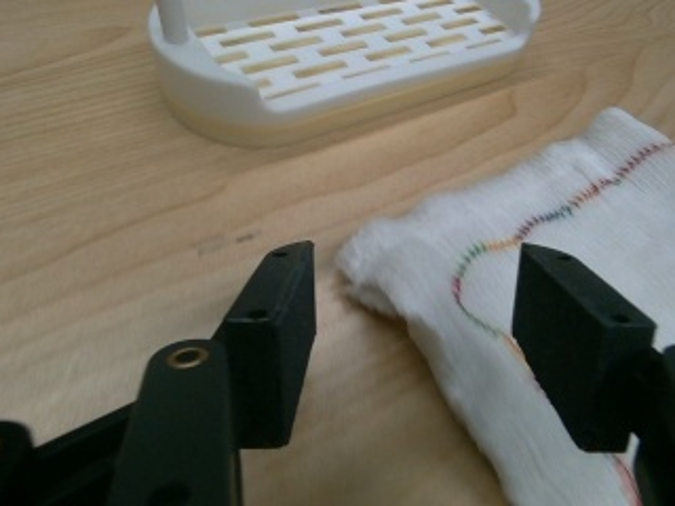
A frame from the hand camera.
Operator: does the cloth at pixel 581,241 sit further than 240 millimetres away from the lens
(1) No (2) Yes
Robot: (1)
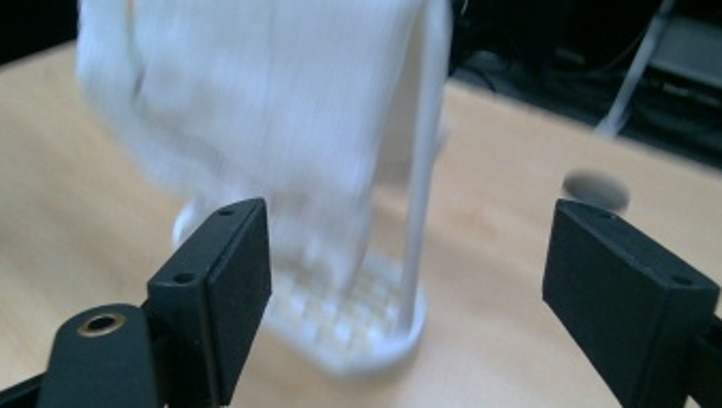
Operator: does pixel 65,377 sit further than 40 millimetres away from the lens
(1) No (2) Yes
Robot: (2)
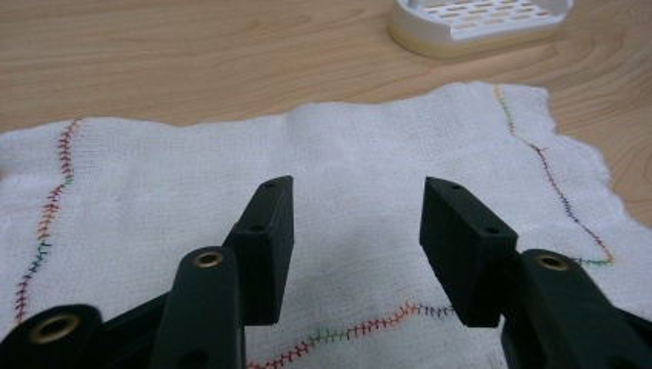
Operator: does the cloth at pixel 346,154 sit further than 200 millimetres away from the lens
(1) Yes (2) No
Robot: (2)
